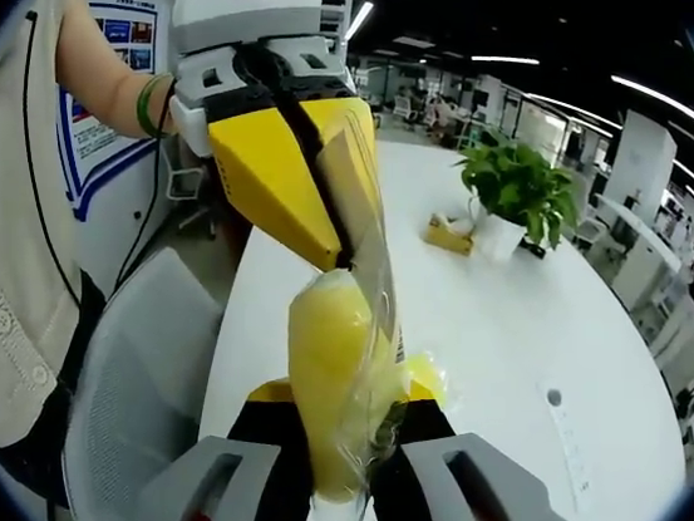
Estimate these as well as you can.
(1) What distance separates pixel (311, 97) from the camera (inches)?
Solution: Close to 3 inches.
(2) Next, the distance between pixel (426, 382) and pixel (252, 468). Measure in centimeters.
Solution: Around 38 centimeters.
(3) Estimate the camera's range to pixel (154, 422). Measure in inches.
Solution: I'd estimate 10 inches.
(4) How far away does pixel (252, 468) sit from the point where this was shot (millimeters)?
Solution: 46 millimeters.
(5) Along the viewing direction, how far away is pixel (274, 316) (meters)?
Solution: Close to 0.46 meters.
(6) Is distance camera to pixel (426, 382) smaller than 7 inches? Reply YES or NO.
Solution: NO
